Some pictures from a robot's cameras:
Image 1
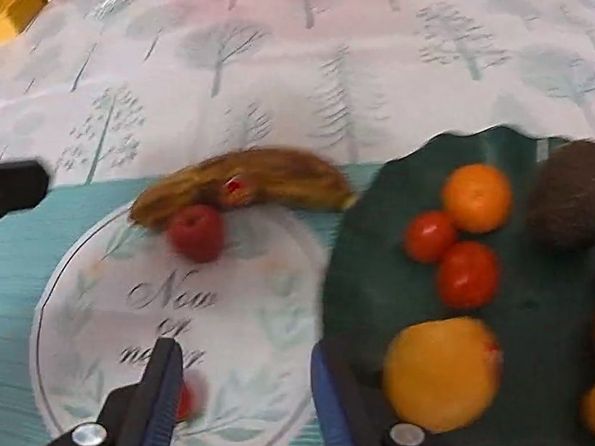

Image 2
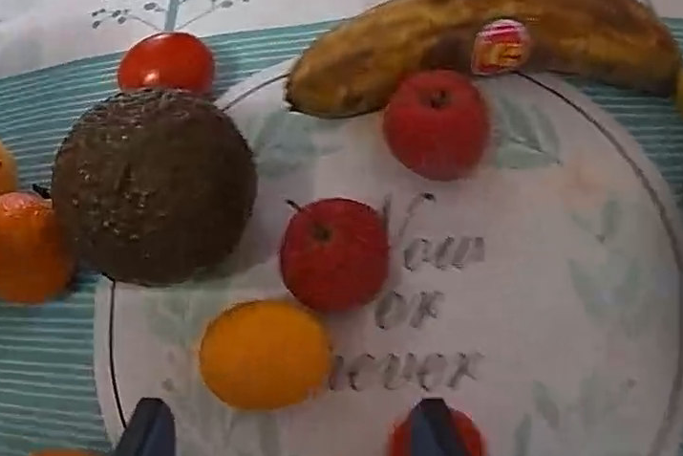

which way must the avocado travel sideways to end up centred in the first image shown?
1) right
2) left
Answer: 2) left
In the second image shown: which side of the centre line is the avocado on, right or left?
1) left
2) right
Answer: 1) left
